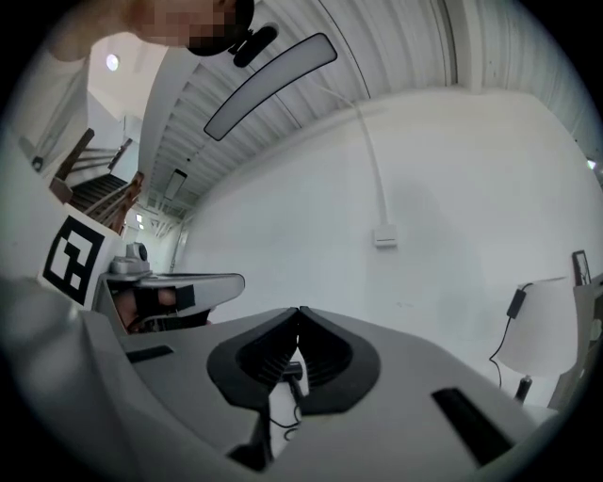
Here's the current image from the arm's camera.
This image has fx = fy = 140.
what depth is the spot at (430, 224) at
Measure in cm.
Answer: 45.0 cm
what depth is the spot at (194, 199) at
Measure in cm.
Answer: 297.0 cm
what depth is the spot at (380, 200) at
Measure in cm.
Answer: 59.9 cm
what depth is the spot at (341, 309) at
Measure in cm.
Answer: 54.9 cm
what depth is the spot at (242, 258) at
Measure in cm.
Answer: 106.4 cm
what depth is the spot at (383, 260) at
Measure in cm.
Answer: 51.9 cm
